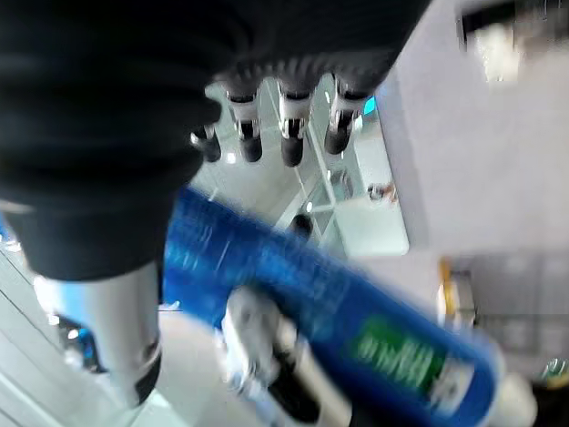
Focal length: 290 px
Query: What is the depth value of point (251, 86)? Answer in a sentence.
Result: The distance from the camera to point (251, 86) is 110 mm.
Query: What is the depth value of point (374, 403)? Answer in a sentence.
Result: The distance from the camera to point (374, 403) is 118 mm.
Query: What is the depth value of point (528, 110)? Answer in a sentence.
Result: The distance from the camera to point (528, 110) is 438 mm.
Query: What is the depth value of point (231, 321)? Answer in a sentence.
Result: The distance from the camera to point (231, 321) is 115 mm.
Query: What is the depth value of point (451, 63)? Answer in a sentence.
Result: The distance from the camera to point (451, 63) is 453 mm.
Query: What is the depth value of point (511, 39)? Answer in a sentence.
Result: The distance from the camera to point (511, 39) is 375 mm.
